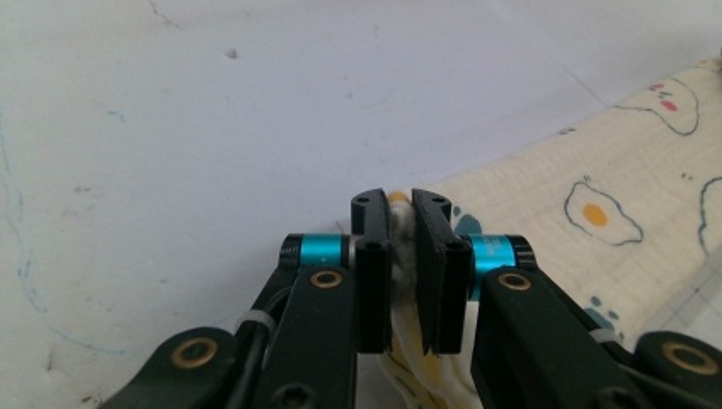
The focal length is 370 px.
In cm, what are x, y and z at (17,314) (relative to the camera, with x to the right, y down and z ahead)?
(-9.4, 3.0, 10.1)

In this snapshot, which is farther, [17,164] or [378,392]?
[17,164]

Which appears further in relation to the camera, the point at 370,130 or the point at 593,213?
the point at 370,130

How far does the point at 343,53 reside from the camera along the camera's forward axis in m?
0.191

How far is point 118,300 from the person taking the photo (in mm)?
107

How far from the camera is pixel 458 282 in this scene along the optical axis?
0.076 meters

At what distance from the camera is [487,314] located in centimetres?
6.9

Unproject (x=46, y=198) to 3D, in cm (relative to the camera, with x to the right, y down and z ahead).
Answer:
(-10.2, -0.2, 11.9)

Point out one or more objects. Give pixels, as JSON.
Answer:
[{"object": "gathered cream cloth", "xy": [596, 212]}]

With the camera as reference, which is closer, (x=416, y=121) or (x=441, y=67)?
(x=416, y=121)

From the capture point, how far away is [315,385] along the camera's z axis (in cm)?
4.7

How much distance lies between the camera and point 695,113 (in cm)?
20.1

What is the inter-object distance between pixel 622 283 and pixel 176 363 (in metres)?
0.121

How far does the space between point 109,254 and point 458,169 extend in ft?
0.445

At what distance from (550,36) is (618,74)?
51 millimetres

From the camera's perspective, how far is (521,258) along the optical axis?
0.078m

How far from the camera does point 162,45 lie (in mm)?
167

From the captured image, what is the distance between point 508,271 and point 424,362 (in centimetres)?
3.1
